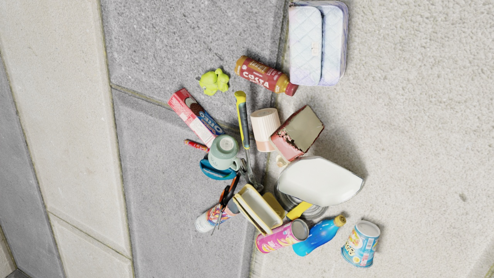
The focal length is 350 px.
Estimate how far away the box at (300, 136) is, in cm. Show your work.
Endpoints: (278, 152), (317, 116)
Physical size ≈ 13.6 cm
Size in pixels = √((317 − 278)² + (152 − 116)²) = 53 px
Distance from the camera = focal length × physical size / size in pixels = 350 × 13.6 / 53 = 89.8 cm
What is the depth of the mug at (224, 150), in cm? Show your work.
Endpoints: (224, 134), (224, 169)
Physical size ≈ 10.8 cm
Size in pixels = 169 − 134 = 35 px
Distance from the camera = focal length × physical size / size in pixels = 350 × 10.8 / 35 = 108.0 cm
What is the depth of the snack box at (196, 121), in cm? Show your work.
Endpoints: (173, 93), (215, 138)
Physical size ≈ 19.8 cm
Size in pixels = √((215 − 173)² + (138 − 93)²) = 62 px
Distance from the camera = focal length × physical size / size in pixels = 350 × 19.8 / 62 = 111.8 cm
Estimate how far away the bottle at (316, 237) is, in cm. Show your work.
Endpoints: (294, 251), (344, 217)
Physical size ≈ 19.1 cm
Size in pixels = √((344 − 294)² + (251 − 217)²) = 60 px
Distance from the camera = focal length × physical size / size in pixels = 350 × 19.1 / 60 = 111.4 cm
